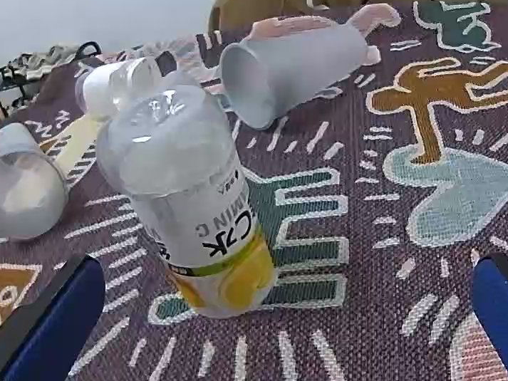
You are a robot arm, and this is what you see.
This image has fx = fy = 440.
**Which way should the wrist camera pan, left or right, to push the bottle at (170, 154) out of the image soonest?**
right

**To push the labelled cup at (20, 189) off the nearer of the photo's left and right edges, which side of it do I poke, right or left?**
right

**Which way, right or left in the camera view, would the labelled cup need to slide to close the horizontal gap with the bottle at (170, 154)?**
right

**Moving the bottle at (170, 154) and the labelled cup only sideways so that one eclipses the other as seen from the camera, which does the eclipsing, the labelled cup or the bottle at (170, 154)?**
the bottle

